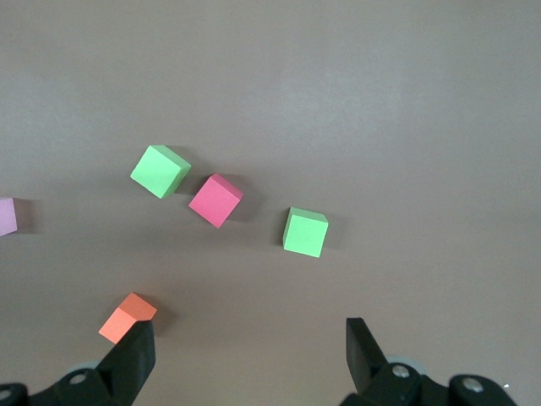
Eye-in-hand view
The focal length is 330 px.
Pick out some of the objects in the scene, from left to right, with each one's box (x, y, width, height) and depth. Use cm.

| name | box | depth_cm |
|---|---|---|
| pink cube | [0, 198, 18, 38] | 56.6 |
| orange cube | [99, 293, 58, 51] | 57.1 |
| green cube | [130, 145, 61, 54] | 50.2 |
| pink cube | [189, 173, 54, 55] | 50.9 |
| green cube | [283, 207, 45, 50] | 52.4 |

